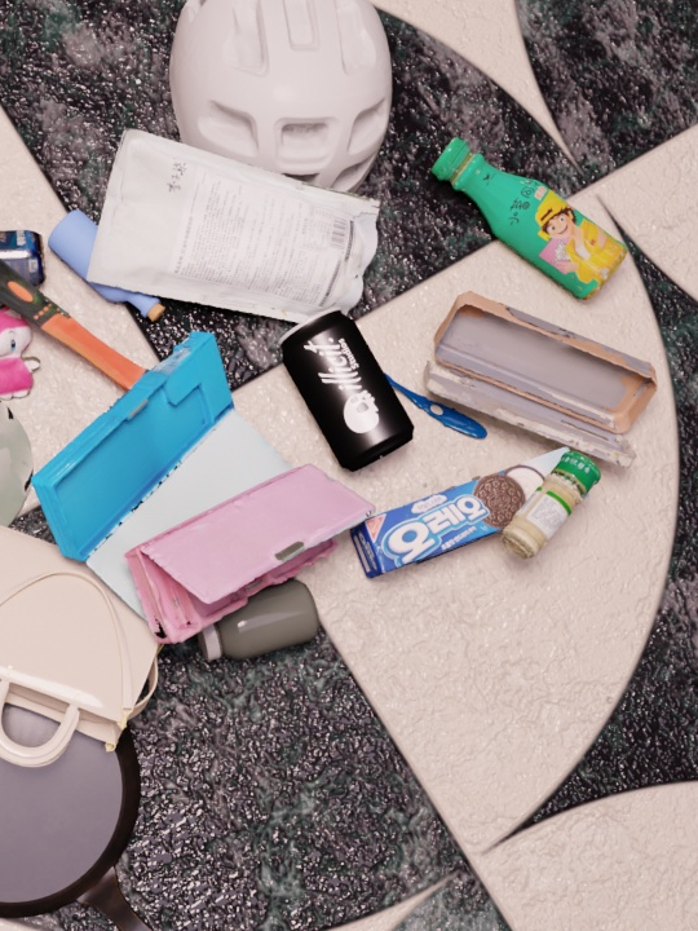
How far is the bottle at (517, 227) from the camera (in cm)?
121.0
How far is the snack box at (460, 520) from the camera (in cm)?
114.8
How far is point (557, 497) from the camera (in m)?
1.086
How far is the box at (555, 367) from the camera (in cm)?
116.6
